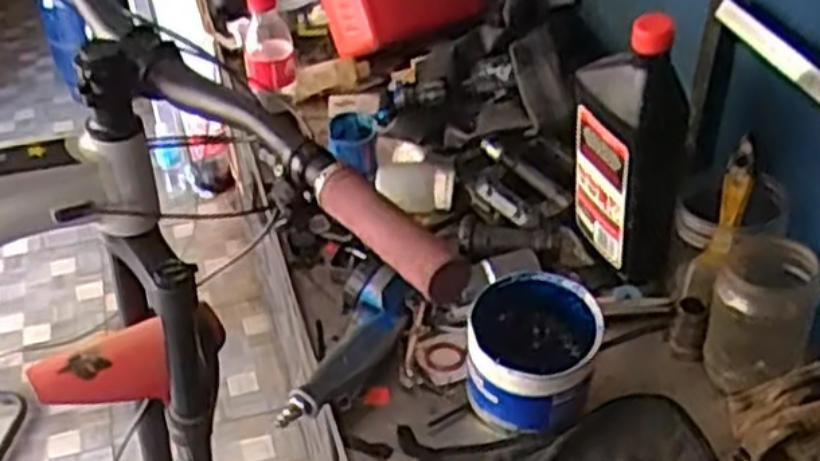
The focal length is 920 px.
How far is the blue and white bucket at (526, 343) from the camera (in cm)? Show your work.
Endpoints: (538, 272), (538, 434)
Real size ≈ 13.0 cm
Size in pixels = 434 - 272 = 162 px
Distance = focal length * real size / size in pixels = 920 * 13.0 / 162 = 73.8 cm
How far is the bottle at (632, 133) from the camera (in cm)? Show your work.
Endpoints: (639, 16), (633, 286)
Real size ≈ 23.2 cm
Size in pixels = sqrt((639 - 633)^2 + (286 - 16)^2) = 270 px
Distance = focal length * real size / size in pixels = 920 * 23.2 / 270 = 79.1 cm
